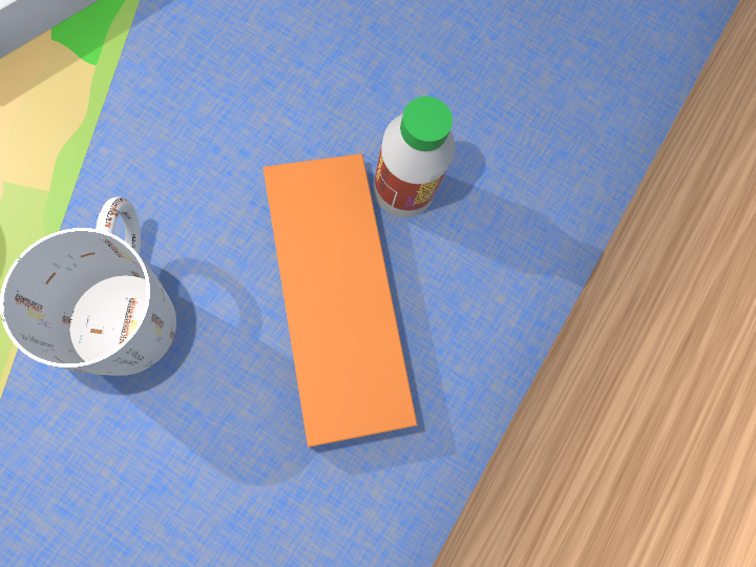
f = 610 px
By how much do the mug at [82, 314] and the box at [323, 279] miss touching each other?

About 0.07 m

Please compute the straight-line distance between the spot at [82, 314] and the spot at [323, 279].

About 0.16 m

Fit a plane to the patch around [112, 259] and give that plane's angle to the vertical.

About 3°

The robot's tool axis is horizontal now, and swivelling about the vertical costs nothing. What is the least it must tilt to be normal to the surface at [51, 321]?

About 4°

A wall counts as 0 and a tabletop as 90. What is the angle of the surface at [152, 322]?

About 2°

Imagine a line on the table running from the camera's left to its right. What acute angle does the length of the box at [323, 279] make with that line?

About 79°

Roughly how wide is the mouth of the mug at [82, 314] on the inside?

About 0.07 m

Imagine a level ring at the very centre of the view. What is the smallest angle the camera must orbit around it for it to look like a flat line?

About 74°

